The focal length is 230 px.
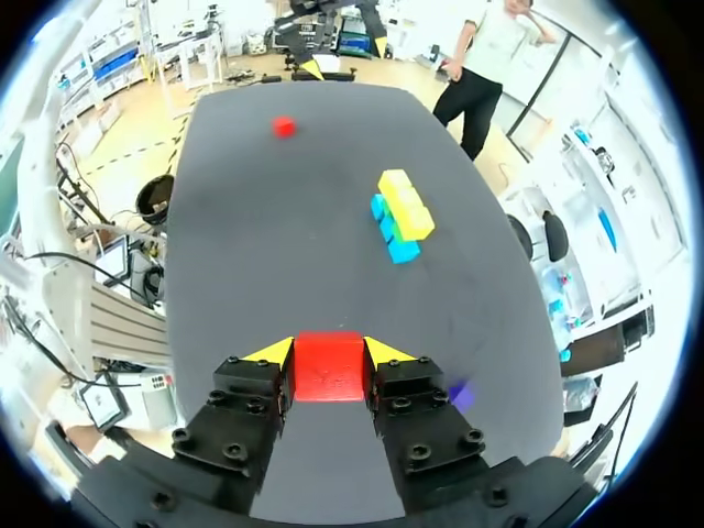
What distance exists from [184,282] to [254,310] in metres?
0.110

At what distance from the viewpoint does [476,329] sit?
30.6 cm

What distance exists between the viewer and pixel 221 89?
1716mm

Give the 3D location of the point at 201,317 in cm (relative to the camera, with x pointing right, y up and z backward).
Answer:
(-17.1, -7.8, -25.2)

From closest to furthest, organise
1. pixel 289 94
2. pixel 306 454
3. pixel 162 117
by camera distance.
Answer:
pixel 306 454 < pixel 289 94 < pixel 162 117

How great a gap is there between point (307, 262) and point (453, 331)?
0.771 ft

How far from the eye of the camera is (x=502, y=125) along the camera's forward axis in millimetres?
2346

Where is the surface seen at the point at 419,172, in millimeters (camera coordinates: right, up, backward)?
(169, 172, -432)

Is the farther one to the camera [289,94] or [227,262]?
[289,94]

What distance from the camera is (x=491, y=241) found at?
39.0cm

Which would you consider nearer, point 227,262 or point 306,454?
point 306,454

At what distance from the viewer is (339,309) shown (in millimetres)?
289

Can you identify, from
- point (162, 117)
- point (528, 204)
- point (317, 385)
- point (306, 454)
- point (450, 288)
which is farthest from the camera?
point (162, 117)

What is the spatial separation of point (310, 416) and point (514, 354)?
13.85 inches

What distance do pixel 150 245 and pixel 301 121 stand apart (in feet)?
3.312

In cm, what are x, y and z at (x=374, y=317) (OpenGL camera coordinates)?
(4.9, -7.9, -29.2)

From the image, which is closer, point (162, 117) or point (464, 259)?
point (464, 259)

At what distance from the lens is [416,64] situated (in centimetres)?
298.3

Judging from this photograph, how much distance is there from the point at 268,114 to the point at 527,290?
68.1cm

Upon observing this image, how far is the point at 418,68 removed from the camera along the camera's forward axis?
2843 millimetres

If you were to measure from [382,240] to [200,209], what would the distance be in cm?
28.7

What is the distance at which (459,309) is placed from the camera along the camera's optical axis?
315mm

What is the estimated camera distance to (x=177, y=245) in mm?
285
